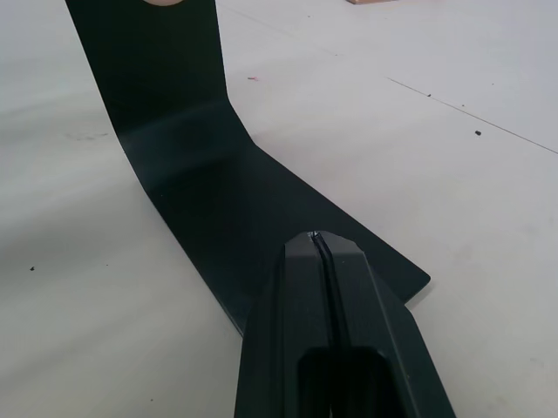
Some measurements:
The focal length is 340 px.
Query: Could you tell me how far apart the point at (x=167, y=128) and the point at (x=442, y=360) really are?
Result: roughly 5.2 in
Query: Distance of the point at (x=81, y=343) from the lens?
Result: roughly 3.9 in
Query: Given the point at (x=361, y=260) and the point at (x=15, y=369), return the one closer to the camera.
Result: the point at (x=361, y=260)
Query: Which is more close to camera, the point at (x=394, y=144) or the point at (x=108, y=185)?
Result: the point at (x=108, y=185)
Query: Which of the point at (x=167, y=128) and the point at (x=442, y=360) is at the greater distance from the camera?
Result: the point at (x=167, y=128)
